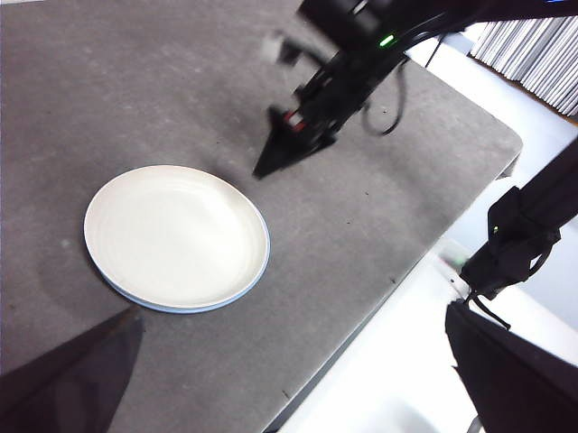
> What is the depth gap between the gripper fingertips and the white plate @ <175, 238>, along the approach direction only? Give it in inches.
13.5 in
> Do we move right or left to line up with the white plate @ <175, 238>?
left
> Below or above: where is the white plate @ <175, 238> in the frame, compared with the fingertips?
above
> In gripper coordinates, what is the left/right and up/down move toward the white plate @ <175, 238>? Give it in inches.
5.7 in left and 4.9 in down
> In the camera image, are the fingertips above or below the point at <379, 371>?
above
